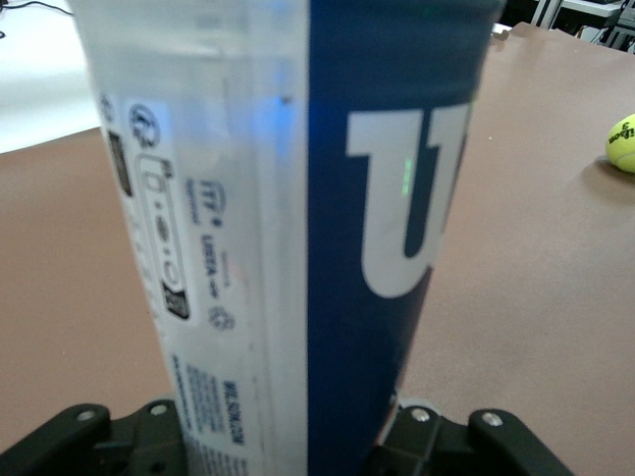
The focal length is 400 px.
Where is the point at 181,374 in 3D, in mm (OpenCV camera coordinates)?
(-28, 28, 81)

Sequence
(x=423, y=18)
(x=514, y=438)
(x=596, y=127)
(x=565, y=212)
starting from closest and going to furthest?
1. (x=423, y=18)
2. (x=514, y=438)
3. (x=565, y=212)
4. (x=596, y=127)

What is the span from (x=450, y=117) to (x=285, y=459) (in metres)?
0.075

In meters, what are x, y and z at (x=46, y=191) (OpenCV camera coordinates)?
(-0.238, -0.041, 0.345)

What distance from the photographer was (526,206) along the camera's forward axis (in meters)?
0.392

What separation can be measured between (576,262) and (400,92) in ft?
1.153

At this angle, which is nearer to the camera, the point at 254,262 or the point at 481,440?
the point at 254,262

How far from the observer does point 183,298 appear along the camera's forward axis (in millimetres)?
69

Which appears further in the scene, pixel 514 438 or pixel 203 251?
pixel 514 438

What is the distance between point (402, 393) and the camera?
0.232 m

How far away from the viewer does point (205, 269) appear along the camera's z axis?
64 mm

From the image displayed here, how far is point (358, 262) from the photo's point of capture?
6.4 centimetres

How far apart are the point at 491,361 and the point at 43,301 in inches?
11.69

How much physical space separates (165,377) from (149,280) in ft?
0.593

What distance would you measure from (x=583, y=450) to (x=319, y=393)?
22.1 cm

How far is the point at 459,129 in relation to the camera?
6.3 cm

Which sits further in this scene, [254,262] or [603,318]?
[603,318]

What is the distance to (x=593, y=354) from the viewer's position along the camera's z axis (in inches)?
10.39

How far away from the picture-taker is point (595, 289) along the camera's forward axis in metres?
0.310

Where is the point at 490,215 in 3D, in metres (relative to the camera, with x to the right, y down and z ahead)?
(0.165, -0.021, 0.375)

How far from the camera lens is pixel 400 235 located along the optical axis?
0.217ft

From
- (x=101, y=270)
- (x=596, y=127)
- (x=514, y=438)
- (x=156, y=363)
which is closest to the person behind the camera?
(x=514, y=438)

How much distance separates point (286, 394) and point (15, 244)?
1.029ft
